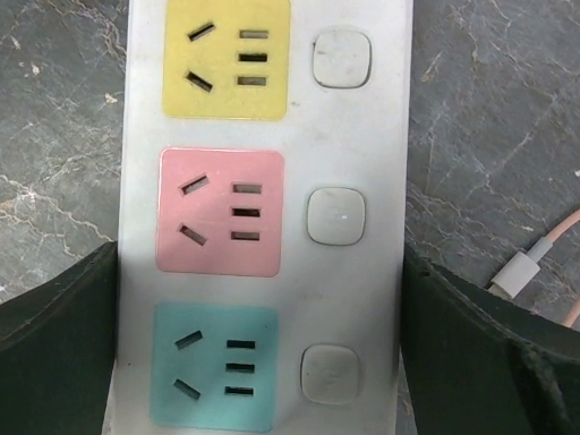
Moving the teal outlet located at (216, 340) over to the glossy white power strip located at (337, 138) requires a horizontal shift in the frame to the right.
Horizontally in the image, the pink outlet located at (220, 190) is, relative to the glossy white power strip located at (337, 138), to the left.
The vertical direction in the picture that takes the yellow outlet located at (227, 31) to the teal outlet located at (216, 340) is down.
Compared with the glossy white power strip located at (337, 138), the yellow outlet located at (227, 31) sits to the left in the photo.
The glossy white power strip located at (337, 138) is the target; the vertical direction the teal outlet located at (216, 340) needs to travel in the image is up.
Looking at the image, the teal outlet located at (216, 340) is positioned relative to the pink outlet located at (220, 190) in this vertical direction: down.
